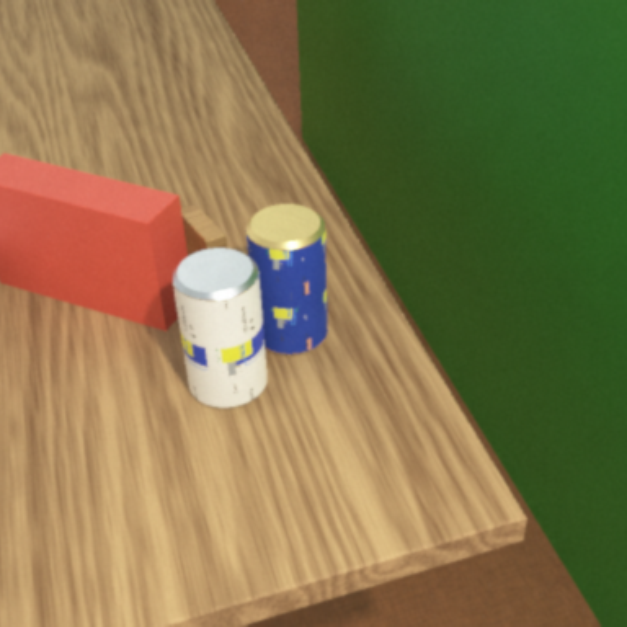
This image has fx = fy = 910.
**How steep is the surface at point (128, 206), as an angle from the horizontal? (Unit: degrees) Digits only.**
0

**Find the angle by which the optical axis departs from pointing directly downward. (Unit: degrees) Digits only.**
51

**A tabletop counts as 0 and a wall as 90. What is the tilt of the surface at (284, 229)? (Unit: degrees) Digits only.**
0

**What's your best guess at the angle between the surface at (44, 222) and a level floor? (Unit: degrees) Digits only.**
90

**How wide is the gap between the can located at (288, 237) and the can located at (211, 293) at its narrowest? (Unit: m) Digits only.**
0.017

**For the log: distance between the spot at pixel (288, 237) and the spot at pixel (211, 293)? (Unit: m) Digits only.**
0.091

